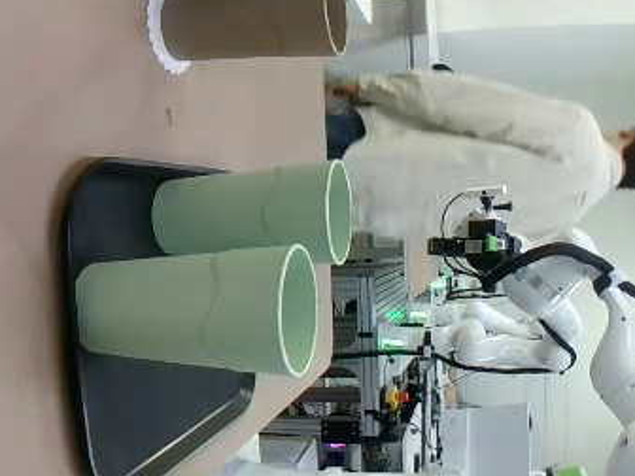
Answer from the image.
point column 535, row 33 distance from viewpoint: 3967 mm
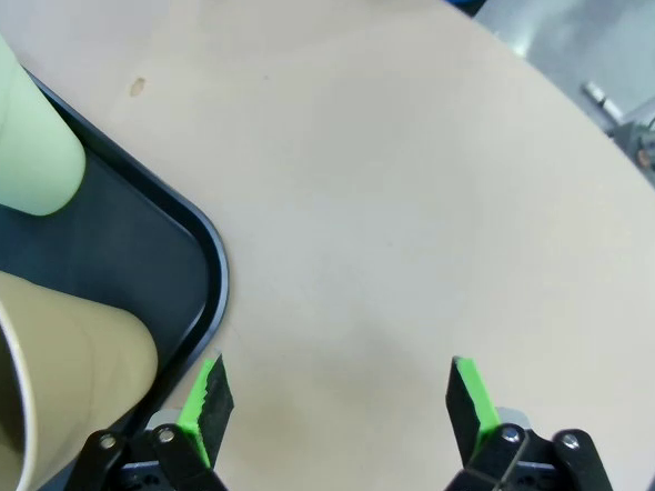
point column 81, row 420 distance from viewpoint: 112 mm
